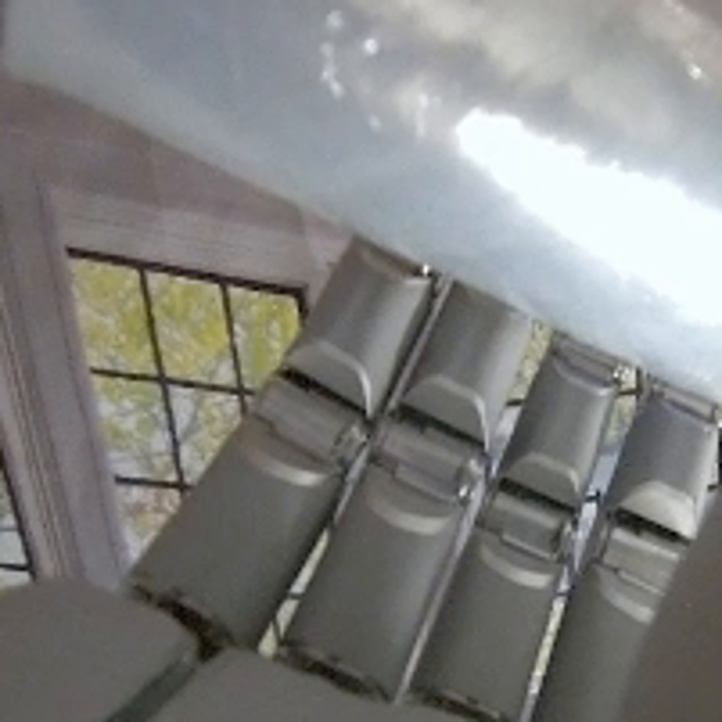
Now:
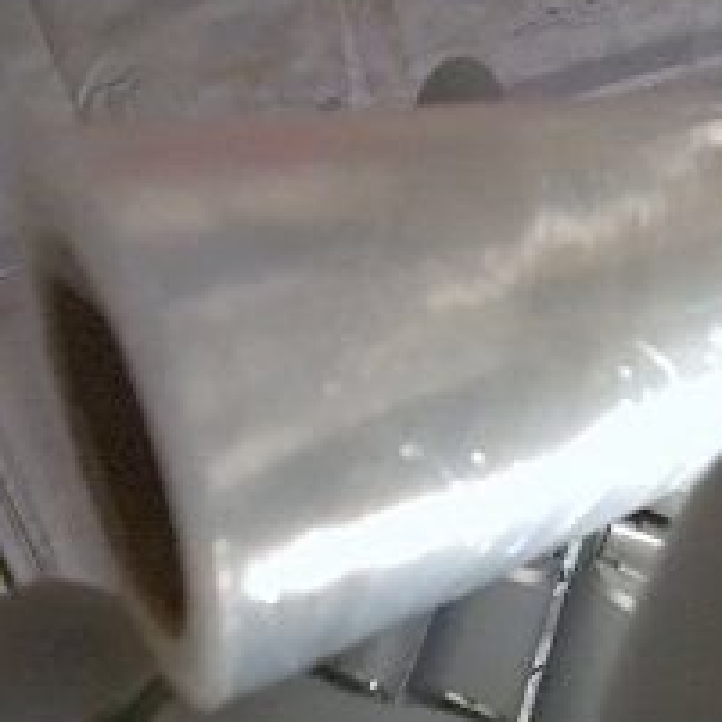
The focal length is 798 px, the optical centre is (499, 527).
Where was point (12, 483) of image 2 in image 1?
hidden
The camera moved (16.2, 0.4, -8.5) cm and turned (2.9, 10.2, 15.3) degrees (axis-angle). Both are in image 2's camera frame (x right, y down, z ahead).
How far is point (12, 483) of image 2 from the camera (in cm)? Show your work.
Match in image 1: hidden, so can't triangulate
Depth by eye ≈ 62.0 cm
